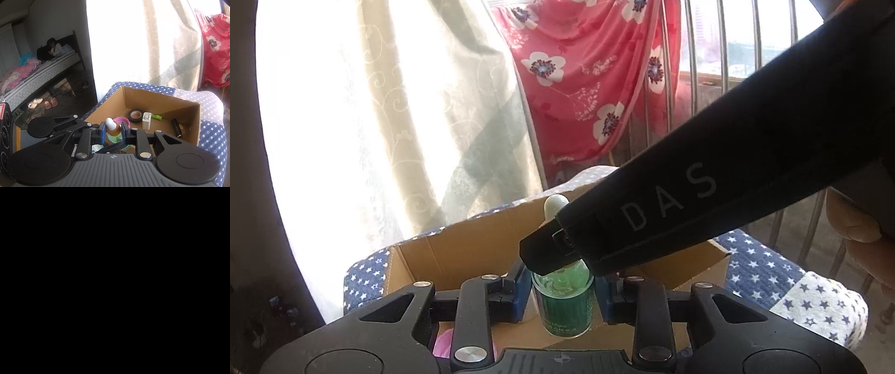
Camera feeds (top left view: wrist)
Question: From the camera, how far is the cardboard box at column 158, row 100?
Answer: Roughly 369mm

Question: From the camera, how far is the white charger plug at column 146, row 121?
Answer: Roughly 347mm

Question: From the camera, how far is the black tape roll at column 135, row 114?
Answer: Roughly 441mm

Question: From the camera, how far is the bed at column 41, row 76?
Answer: Roughly 1537mm

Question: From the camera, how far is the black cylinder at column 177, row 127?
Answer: Roughly 324mm

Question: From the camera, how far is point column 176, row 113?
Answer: Roughly 345mm

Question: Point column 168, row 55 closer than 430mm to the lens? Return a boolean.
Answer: False

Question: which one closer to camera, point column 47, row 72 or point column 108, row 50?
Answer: Point column 108, row 50

